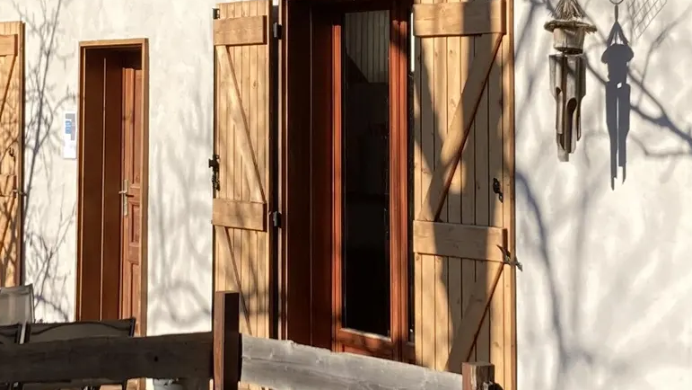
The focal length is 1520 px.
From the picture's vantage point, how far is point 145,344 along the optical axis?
5.02m

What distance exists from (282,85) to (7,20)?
3.44 meters

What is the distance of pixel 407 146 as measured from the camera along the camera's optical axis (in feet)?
23.3

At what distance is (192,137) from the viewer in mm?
8384

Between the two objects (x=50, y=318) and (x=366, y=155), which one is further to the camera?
(x=50, y=318)

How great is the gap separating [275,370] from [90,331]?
1745 millimetres

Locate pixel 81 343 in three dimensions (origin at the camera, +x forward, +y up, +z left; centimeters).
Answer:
(495, -48, 86)

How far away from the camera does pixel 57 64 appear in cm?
972

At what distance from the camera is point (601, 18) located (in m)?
6.02

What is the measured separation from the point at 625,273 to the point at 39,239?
508 centimetres

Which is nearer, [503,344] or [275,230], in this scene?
[503,344]

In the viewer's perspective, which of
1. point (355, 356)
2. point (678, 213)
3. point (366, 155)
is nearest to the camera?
point (355, 356)

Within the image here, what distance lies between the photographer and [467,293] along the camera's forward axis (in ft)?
21.7

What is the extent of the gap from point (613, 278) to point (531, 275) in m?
0.43

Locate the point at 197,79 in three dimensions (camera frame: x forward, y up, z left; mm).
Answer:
(8355, 635, 822)

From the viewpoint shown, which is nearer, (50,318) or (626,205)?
(626,205)

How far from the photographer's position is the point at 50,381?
16.2ft

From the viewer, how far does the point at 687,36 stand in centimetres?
568

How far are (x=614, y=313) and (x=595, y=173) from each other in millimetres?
540

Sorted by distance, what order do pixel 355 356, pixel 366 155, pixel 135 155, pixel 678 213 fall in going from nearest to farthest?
pixel 355 356, pixel 678 213, pixel 366 155, pixel 135 155

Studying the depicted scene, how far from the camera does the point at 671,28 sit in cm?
574

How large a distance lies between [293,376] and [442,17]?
220 cm

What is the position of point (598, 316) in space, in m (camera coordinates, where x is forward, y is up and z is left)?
(6.03, -0.47, -0.97)
